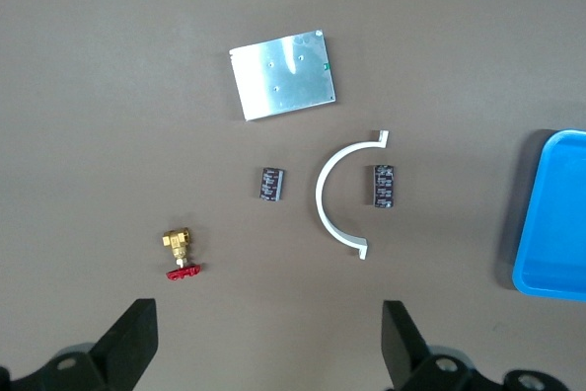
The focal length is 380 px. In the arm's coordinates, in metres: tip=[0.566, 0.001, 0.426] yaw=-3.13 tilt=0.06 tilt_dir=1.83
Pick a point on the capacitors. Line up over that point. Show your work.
Capacitors: at (271, 183)
Spot straight below the gripper: (282, 179)
Gap right in the image: about -0.016 m
Gap up in the image: about -0.005 m
Image right, in the arm's axes = (cos(yaw), sin(yaw)) = (cos(-3.13), sin(-3.13)) = (-1.000, -0.012)
Image up, in the arm's axes = (-sin(yaw), cos(yaw)) = (0.012, -1.000)
Move = gap right * image right + gap up * image up = -0.016 * (-1.000, -0.012) + (-0.005) * (0.012, -1.000) = (0.016, 0.005) m
New position = tip + move = (0.566, 0.001) + (0.016, 0.005) = (0.582, 0.006) m
Distance to move = sqrt(0.016^2 + 0.005^2) = 0.017 m
Lined up to begin with (within 0.02 m)? 0.017 < 0.02, so yes
